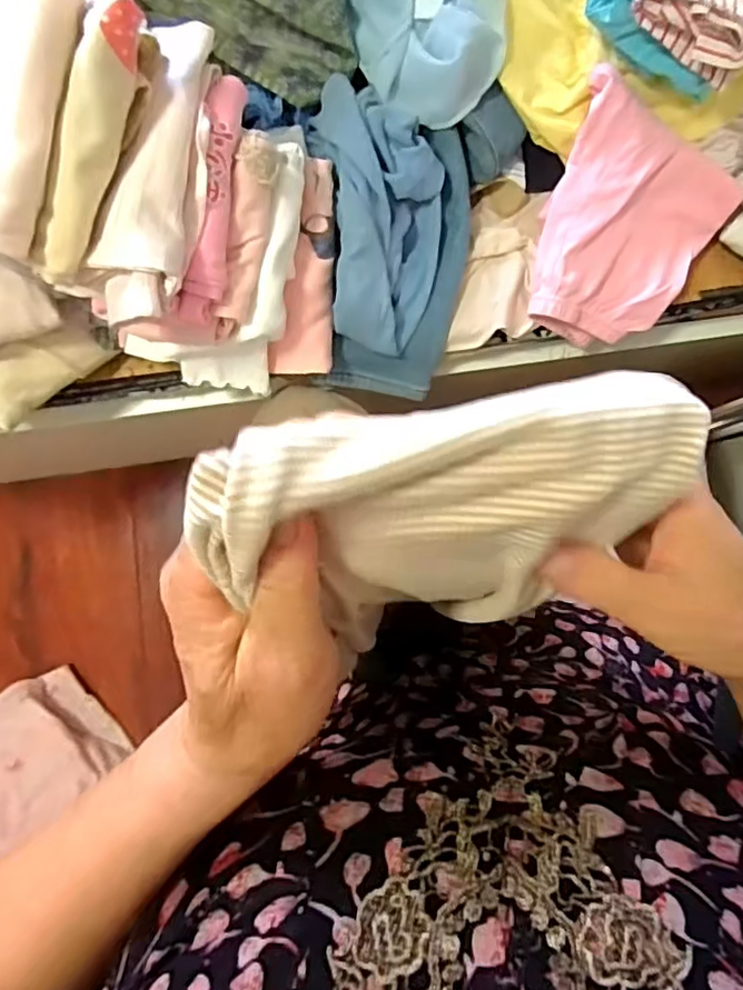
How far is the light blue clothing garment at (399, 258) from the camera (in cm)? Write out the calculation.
Edge pixels: (369, 89), (399, 396)
True size: about 30.3 cm
Apparent size = sqrt((399 - 369)^2 + (396 - 89)^2) = 308 px
Focal length: about 650 px
Distance = focal length * true size / apparent size = 650 * 30.3 / 308 = 63.9 cm
